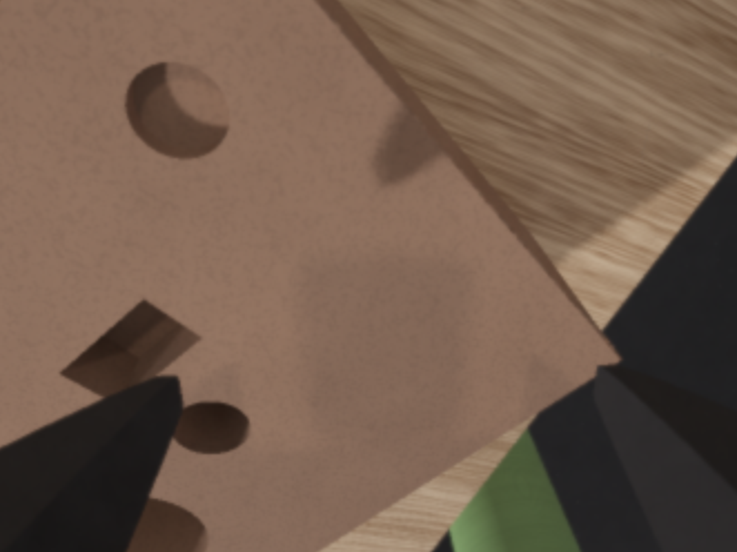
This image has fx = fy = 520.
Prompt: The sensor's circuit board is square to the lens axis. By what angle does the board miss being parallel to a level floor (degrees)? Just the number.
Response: 35

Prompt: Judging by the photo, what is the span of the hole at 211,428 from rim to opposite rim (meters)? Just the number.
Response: 0.021

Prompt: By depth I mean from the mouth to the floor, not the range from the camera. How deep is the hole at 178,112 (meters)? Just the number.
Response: 0.005

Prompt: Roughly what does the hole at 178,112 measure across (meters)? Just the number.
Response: 0.019

